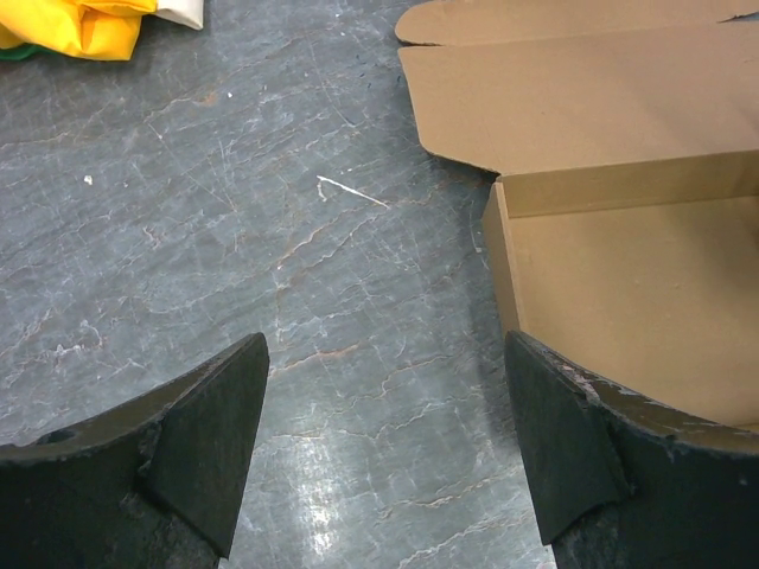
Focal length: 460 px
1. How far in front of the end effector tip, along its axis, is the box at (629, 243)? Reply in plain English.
Approx. 178 mm.
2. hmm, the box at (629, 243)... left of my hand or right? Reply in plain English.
It's right for the box at (629, 243).
